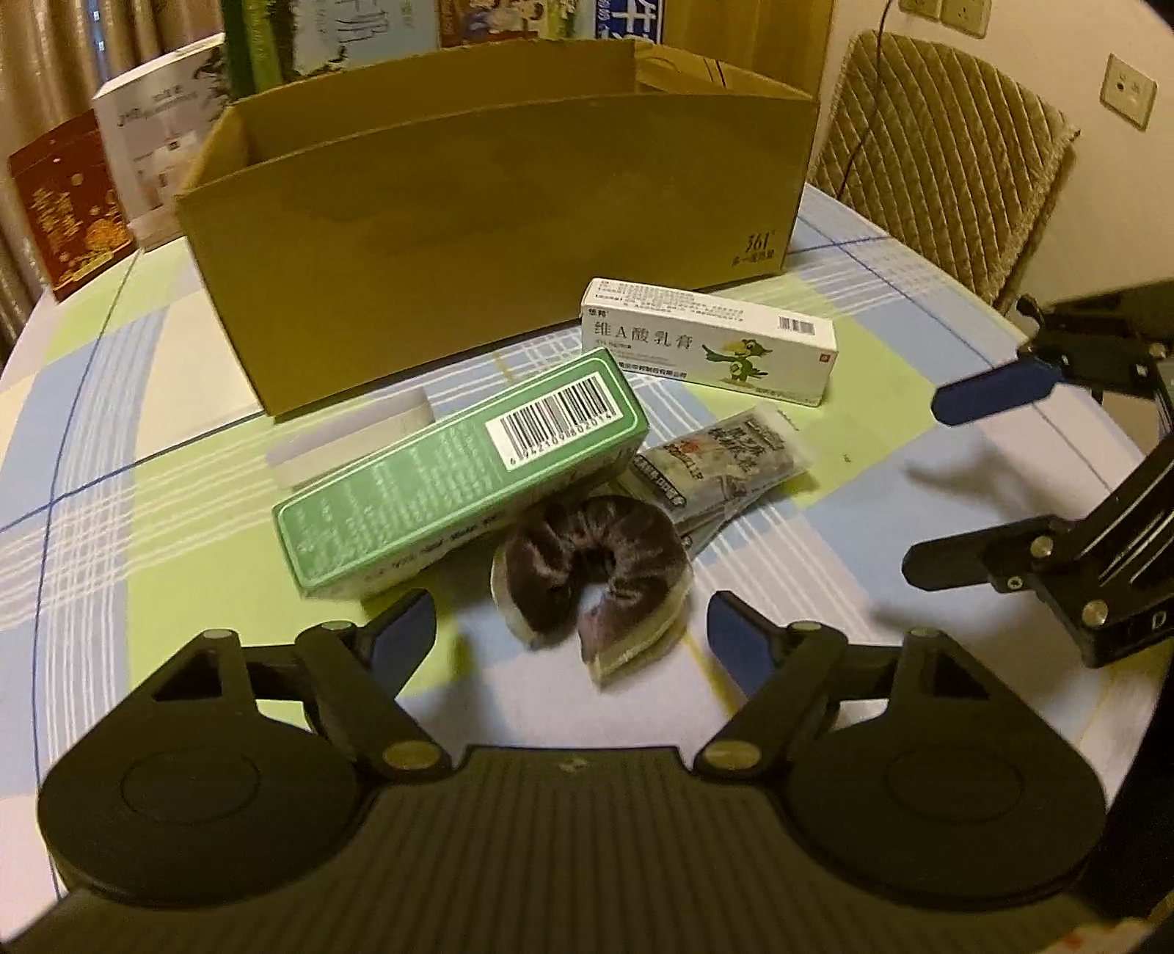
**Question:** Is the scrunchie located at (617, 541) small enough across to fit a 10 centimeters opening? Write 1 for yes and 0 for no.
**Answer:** 1

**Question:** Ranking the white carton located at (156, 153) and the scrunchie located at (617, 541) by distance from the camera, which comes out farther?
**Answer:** The white carton

